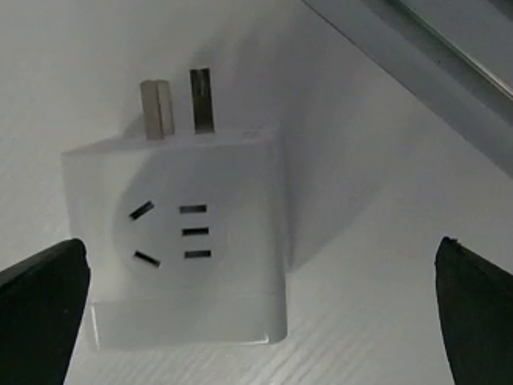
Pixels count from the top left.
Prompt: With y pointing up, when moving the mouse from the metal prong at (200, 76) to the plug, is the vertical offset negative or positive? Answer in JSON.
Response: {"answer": "negative"}

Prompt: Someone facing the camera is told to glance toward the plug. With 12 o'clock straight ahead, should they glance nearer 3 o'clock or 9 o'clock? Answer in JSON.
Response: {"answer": "3 o'clock"}

